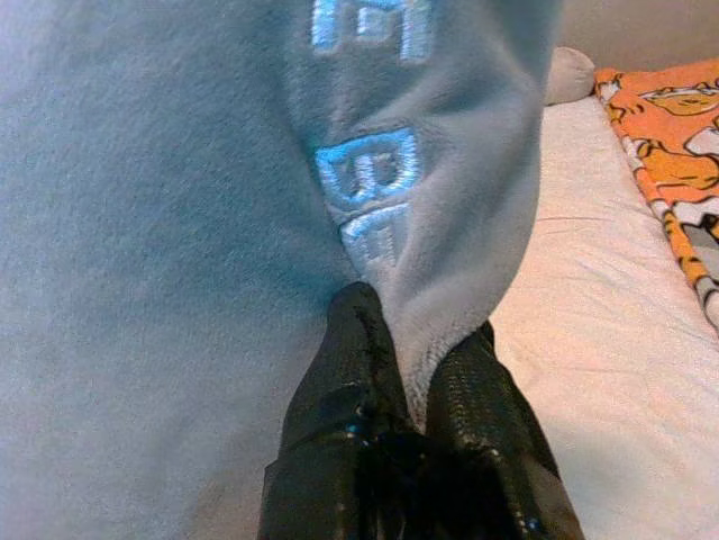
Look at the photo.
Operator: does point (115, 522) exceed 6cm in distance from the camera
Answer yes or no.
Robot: yes
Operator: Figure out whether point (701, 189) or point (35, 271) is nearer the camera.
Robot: point (35, 271)
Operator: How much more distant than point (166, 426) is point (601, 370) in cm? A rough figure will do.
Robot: 28cm
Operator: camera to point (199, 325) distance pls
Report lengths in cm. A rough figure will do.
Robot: 10cm
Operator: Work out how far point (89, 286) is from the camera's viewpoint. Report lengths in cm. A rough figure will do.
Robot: 9cm
